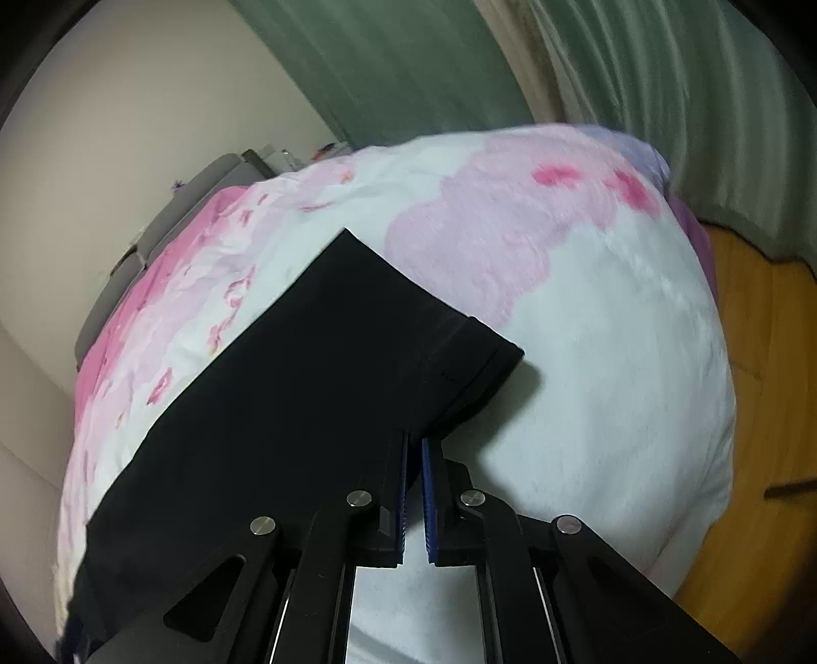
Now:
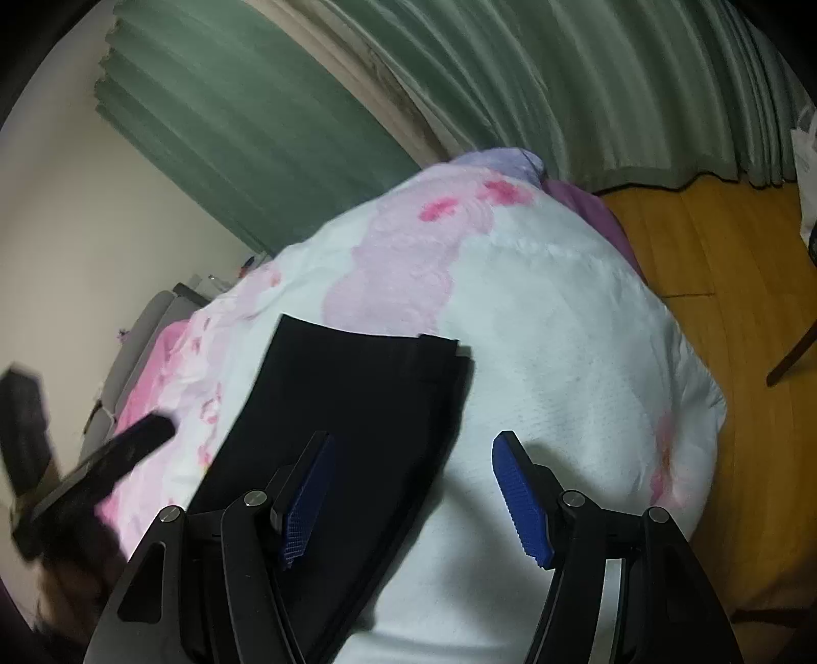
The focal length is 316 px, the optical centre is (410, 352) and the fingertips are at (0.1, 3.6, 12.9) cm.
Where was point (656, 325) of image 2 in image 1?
[723, 419]
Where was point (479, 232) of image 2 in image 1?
[596, 224]
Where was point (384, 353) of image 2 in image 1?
[433, 320]
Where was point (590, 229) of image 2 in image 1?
[703, 277]
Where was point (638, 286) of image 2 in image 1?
[725, 368]
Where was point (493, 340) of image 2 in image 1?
[569, 361]
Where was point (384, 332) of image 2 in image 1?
[445, 294]
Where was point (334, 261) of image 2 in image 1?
[418, 182]
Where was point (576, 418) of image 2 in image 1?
[612, 492]
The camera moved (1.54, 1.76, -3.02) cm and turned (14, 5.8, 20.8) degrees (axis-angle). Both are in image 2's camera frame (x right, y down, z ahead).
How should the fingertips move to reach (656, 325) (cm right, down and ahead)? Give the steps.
In image 1: (723, 419)
Lens distortion: too large to triangulate
Depth: about 14.1 cm
Right of the camera: about 14.2 cm
Down from the camera: about -1.5 cm
From the fingertips = (right, down, depth) - fingertips = (14.2, -1.5, 14.1) - (0.1, 3.6, 12.9) = (14.1, -5.1, 1.2) cm
If I closed now, would that point be between the fingertips? no
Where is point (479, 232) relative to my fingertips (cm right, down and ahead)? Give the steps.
In image 1: (596, 224)
Lens distortion: too large to triangulate
Depth: about 19.5 cm
Right of the camera: about 4.6 cm
Down from the camera: about -7.9 cm
From the fingertips = (right, down, depth) - fingertips = (4.6, -7.9, 19.5) - (0.1, 3.6, 12.9) = (4.5, -11.5, 6.6) cm
If I closed now, would that point be between the fingertips? no
